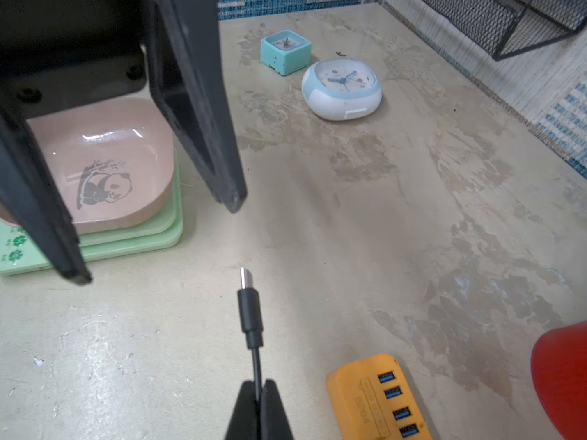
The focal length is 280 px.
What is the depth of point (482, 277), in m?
0.276
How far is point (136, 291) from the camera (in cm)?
25.7
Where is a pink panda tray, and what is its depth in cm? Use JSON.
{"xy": [107, 149], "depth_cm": 29.2}
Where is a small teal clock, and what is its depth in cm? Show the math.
Pixel: (285, 50)
Edges: (261, 61), (311, 43)
Size in the image = √((311 - 261)² + (61 - 43)²) = 53 px
Actual size ≈ 8.1 cm
Depth = focal length × actual size / size in the image = 280 × 8.1 / 53 = 42.8 cm
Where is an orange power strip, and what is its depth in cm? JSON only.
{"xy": [384, 429], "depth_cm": 18.6}
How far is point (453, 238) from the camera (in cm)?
29.8
